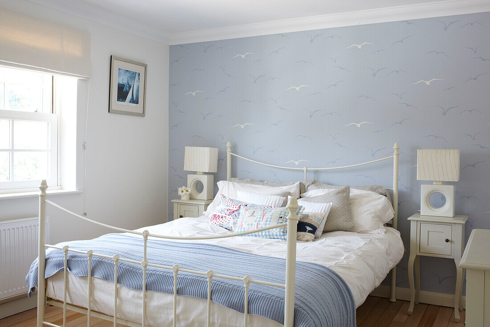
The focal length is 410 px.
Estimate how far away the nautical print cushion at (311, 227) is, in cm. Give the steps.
Edges: (310, 212), (310, 241)
Physical size: about 19.7 cm
Size in the image = 241 - 212 = 29 px
Distance from the camera = focal length * physical size / size in the image = 410 * 19.7 / 29 = 278.5 cm
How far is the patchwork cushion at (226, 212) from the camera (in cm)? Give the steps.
Edges: (234, 199), (223, 227)
Physical size: about 23.5 cm
Size in the image = sqrt((234 - 223)^2 + (227 - 199)^2) = 30 px
Distance from the camera = focal length * physical size / size in the image = 410 * 23.5 / 30 = 321.2 cm
